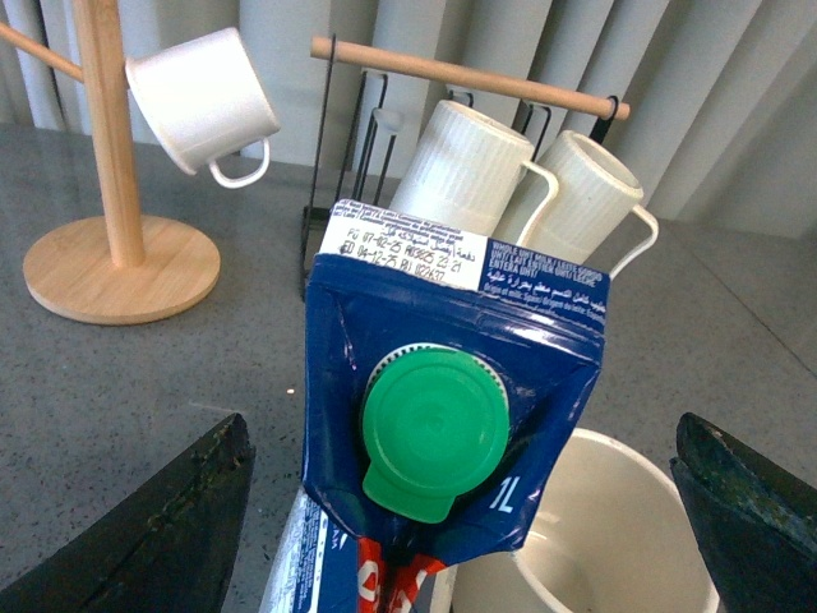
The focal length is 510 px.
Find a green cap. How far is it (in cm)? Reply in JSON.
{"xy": [435, 411], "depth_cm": 10.4}
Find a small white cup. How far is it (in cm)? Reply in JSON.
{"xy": [469, 162], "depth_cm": 33.3}
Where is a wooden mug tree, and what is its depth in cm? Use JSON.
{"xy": [123, 267], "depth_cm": 36.6}
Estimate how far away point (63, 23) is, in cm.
45.7
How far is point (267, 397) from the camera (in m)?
0.32
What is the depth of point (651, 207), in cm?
72.3
